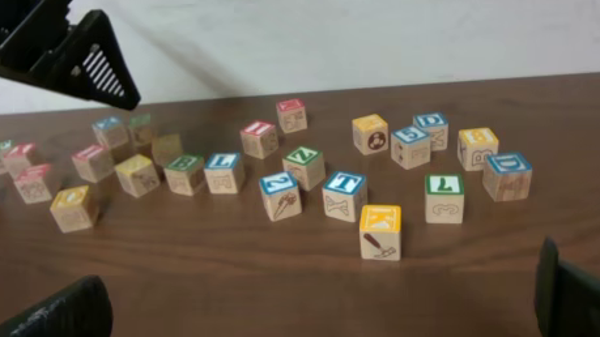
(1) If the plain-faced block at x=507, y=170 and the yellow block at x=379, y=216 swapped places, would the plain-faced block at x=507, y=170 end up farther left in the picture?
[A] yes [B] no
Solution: [A] yes
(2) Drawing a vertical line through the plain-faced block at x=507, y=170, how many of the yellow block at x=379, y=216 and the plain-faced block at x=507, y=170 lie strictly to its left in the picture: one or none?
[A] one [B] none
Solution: [A] one
